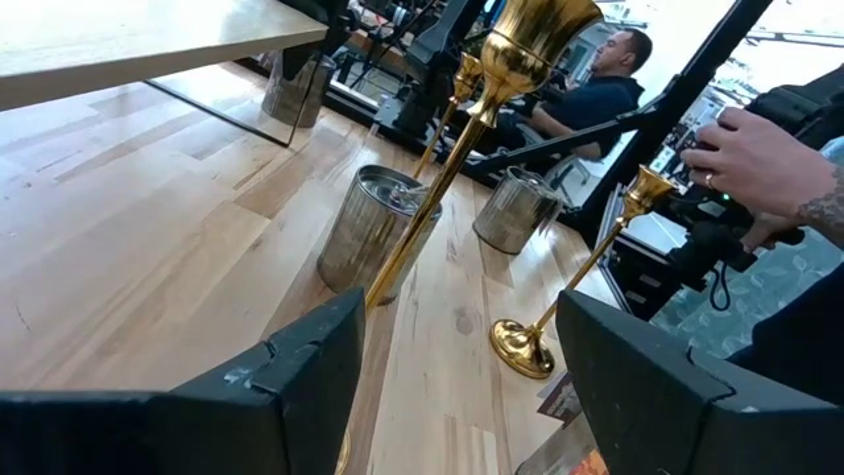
Query: Distance the end effector must still advance to come level with the gold candlestick near (x=520, y=347)?
Result: 0.242 m
Query: How much do the fingers need to go left or right to get in line with the gold candlestick near (x=520, y=347)?
Result: right 0.077 m
Query: Need the vertical delta between the gripper's pointing axis and the gold candlestick near (x=520, y=347) in tool coordinates.
Result: down 0.173 m
